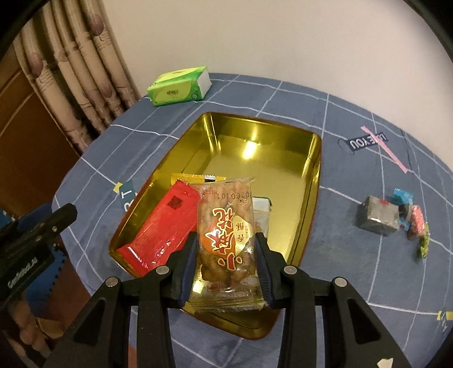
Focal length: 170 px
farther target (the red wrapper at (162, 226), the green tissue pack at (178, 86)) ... the green tissue pack
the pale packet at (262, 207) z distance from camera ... 18.7 centimeters
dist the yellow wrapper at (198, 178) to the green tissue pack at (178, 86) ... 27.0 centimeters
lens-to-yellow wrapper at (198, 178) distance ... 19.9 centimeters
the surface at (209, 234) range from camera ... 11.0 centimeters
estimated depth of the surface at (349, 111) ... 29.3 centimeters
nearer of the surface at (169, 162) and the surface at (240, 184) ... the surface at (240, 184)
